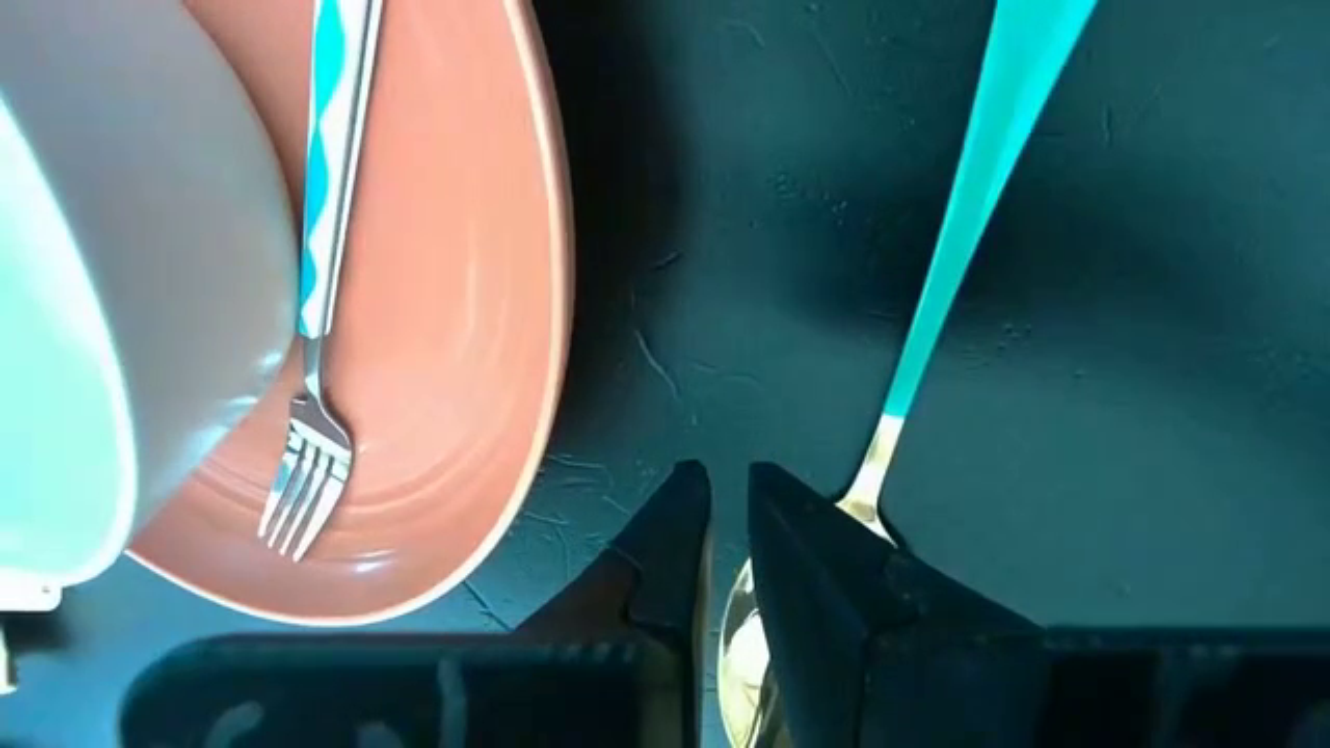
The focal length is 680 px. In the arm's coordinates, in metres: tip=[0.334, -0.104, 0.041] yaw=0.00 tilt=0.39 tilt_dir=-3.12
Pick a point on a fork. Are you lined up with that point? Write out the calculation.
Fork: at (323, 250)
Going straight down, the gripper lands at: (791, 407)
Offset right in the picture ≈ -0.113 m
Offset up in the picture ≈ 0.029 m
Picture right, in the arm's axes = (cos(yaw), sin(yaw)) = (cos(0.00), sin(0.00)) = (1.000, 0.000)
Picture up, in the arm's axes = (-sin(yaw), cos(yaw)) = (0.000, 1.000)
Move = offset right * picture right + offset up * picture up = -0.113 * (1.000, 0.000) + 0.029 * (0.000, 1.000) = (-0.113, 0.029) m
Goal = tip + move = (0.334, -0.104) + (-0.113, 0.029) = (0.221, -0.075) m
Length of the move = sqrt((-0.113)^2 + 0.029^2) = 0.117 m
Lined up (within 0.02 m)? 0.117 >= 0.02, so no
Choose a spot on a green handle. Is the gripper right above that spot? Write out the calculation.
Green handle: at (956, 271)
Going straight down, the gripper lands at: (791, 407)
Offset right in the picture ≈ 0.030 m
Offset up in the picture ≈ 0.032 m
Picture right, in the arm's axes = (cos(yaw), sin(yaw)) = (cos(0.00), sin(0.00)) = (1.000, 0.000)
Picture up, in the arm's axes = (-sin(yaw), cos(yaw)) = (0.000, 1.000)
Move = offset right * picture right + offset up * picture up = 0.030 * (1.000, 0.000) + 0.032 * (0.000, 1.000) = (0.030, 0.032) m
Goal = tip + move = (0.334, -0.104) + (0.030, 0.032) = (0.364, -0.072) m
Length of the move = sqrt(0.030^2 + 0.032^2) = 0.044 m
Lined up (within 0.02 m)? 0.044 >= 0.02, so no
